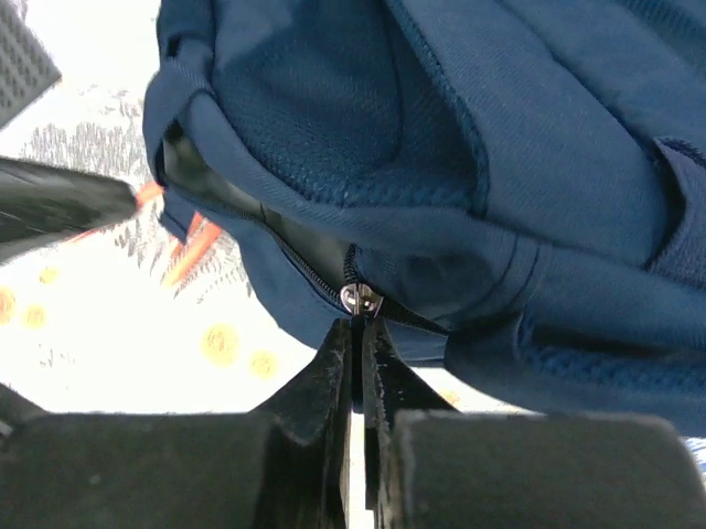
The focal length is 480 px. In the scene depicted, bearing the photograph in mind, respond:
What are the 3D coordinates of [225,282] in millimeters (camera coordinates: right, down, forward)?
(-105, 15, 395)

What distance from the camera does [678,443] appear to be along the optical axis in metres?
0.033

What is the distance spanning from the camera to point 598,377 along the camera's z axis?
10.3 centimetres

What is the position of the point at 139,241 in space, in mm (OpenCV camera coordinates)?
(-185, -20, 416)

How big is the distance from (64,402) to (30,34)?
1.185 feet

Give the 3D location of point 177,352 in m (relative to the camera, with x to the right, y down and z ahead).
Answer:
(-0.144, 0.072, 0.391)

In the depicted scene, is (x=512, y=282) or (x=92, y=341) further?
(x=92, y=341)

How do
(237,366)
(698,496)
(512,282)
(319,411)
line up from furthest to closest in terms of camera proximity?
(237,366)
(512,282)
(319,411)
(698,496)

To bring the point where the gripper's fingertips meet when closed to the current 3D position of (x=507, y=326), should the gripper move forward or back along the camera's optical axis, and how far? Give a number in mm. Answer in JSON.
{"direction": "back", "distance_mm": 43}

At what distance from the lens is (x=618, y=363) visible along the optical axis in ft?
0.337

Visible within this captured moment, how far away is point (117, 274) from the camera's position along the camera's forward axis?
0.414 meters

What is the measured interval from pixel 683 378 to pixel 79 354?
0.434 m

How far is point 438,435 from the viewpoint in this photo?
0.108 ft

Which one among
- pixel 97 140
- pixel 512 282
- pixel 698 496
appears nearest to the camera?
pixel 698 496

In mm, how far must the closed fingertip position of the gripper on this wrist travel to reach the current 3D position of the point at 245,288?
258

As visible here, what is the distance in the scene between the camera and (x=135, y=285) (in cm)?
40.9

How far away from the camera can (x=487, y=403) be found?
0.339m

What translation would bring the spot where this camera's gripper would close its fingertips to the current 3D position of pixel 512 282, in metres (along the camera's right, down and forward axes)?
(0.032, -0.016, -0.049)

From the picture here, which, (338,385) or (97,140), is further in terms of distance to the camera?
(97,140)

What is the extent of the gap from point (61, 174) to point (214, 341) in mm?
297

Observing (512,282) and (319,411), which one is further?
(512,282)

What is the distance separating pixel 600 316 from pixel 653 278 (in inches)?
0.54

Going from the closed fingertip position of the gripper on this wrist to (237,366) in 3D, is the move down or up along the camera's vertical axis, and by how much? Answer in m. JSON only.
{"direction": "down", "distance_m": 0.061}

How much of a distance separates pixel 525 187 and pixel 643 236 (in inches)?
1.12

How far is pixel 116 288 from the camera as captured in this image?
41.2cm

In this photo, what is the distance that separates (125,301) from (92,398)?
3.32 inches

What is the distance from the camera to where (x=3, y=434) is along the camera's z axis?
1.333 feet
